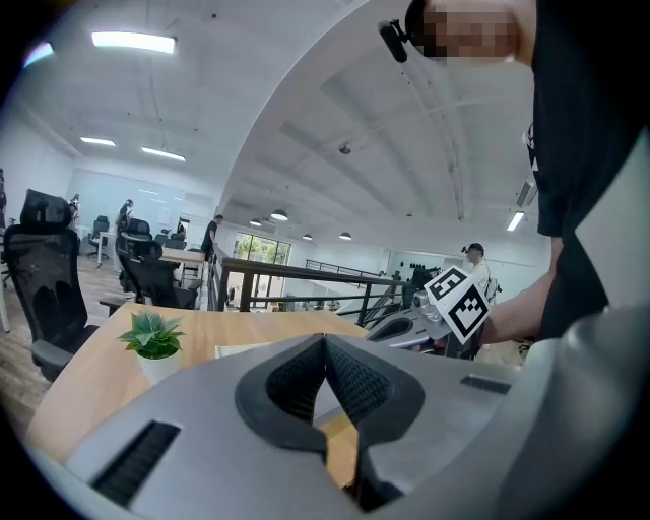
The surface at column 418, row 194 — depth (cm)?
That's 407cm.
The surface at column 366, row 237 — depth (cm)?
That's 631cm.
The surface at column 332, row 188 — depth (cm)?
That's 486cm.
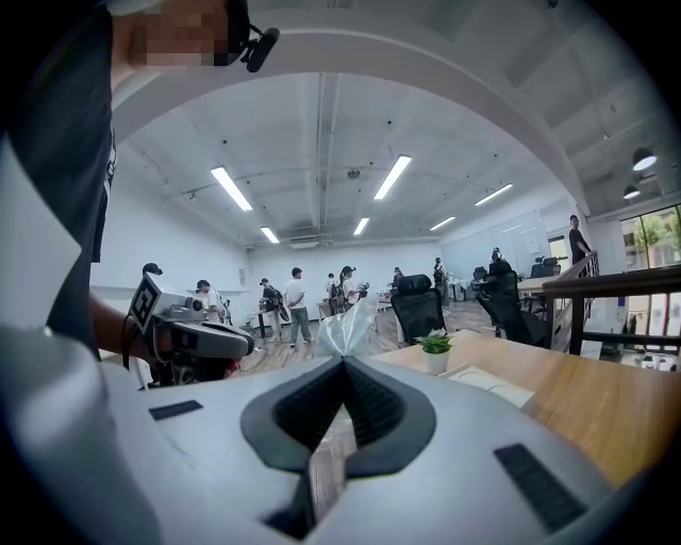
The surface at column 243, row 374 — depth (cm)?
That's 205cm.
The surface at column 242, row 252 — depth (cm)?
That's 514cm.
The surface at column 346, row 179 — depth (cm)?
That's 335cm.
